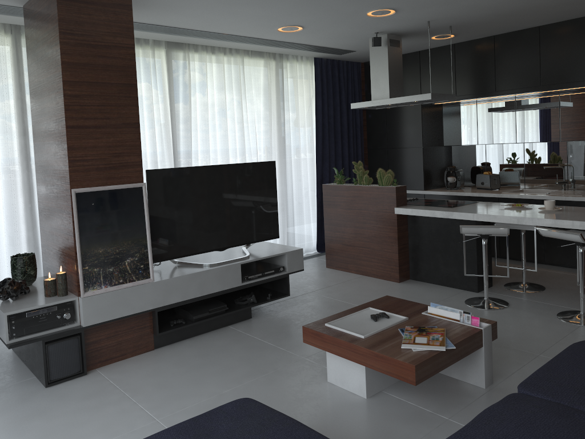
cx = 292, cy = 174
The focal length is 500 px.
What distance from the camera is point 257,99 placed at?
605 cm

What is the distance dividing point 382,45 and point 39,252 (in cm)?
394

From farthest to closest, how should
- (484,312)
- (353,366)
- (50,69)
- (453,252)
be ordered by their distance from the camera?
1. (453,252)
2. (484,312)
3. (50,69)
4. (353,366)

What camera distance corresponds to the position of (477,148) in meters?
6.65

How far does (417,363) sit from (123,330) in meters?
2.06

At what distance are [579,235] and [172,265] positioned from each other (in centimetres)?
304

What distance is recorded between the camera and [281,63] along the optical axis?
6.25 m

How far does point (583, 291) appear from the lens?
150 inches

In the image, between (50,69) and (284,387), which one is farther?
(50,69)

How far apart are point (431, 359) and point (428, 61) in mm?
4628

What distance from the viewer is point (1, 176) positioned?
4.34 meters

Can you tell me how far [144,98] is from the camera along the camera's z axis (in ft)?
17.0

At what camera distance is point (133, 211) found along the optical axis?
11.5ft

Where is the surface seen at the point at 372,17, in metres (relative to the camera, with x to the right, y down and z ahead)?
(0.73, -1.44, 4.62)

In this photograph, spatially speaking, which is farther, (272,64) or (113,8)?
(272,64)

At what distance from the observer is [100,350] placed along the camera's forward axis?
337cm

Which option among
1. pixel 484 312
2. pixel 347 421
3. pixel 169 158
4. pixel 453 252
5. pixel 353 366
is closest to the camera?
pixel 347 421

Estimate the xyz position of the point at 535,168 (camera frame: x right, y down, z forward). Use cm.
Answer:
(294, -7, 611)

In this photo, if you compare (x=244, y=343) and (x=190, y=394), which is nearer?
(x=190, y=394)

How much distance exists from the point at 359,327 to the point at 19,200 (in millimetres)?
3223

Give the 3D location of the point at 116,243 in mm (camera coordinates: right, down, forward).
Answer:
(-1191, 468, 3409)

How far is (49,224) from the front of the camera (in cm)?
364

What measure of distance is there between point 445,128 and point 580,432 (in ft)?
17.3
